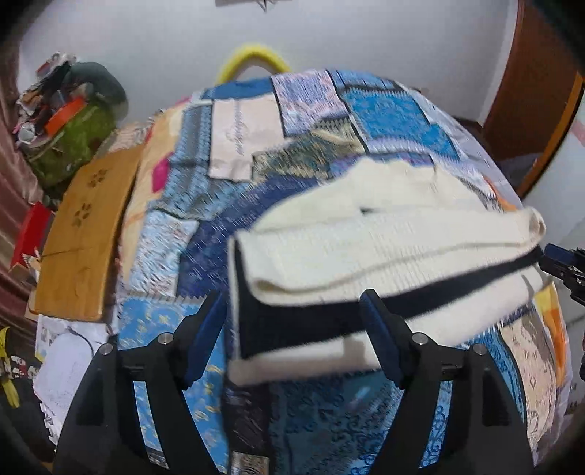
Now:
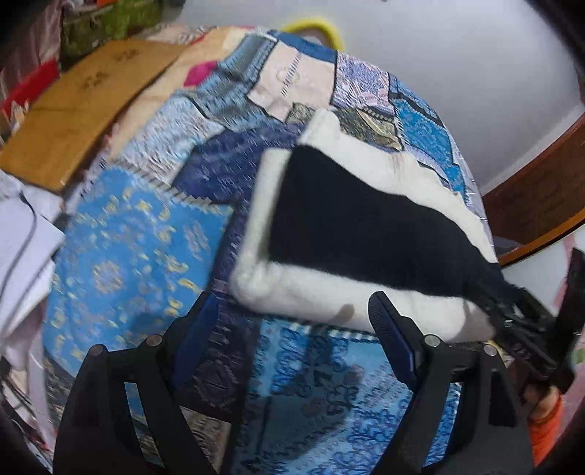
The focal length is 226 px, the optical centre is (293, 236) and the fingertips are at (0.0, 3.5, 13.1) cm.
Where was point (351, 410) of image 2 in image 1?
[353, 435]
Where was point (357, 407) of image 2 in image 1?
[359, 432]
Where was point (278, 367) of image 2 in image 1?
[289, 412]
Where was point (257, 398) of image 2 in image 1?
[278, 437]
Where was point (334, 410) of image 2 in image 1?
[338, 437]
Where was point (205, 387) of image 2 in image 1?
[243, 436]
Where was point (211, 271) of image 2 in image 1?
[224, 353]
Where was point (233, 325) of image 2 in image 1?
[249, 389]
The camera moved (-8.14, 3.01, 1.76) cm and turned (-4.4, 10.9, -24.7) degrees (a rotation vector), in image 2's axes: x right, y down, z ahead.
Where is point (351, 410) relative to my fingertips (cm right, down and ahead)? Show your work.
Match in image 1: (353, 435)
Lens distortion: too large to triangulate
Depth by eye ≈ 11.2 cm
Right of the camera ≈ 3.8 cm
Down from the camera ≈ 11.6 cm
From the fingertips = (right, down, depth) − fingertips = (3.8, 11.6, 11.2) − (0.0, 3.5, 13.1) = (3.8, 8.1, -1.9) cm
Between the fingers? no
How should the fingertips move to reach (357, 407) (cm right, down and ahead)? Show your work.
Match in image 1: (359, 432)
Lens distortion: too large to triangulate
Depth by eye ≈ 11.4 cm
Right of the camera ≈ 4.3 cm
Down from the camera ≈ 11.6 cm
From the fingertips = (right, down, depth) − fingertips = (4.3, 11.6, 11.4) − (0.0, 3.5, 13.1) = (4.3, 8.1, -1.7) cm
Between the fingers? no
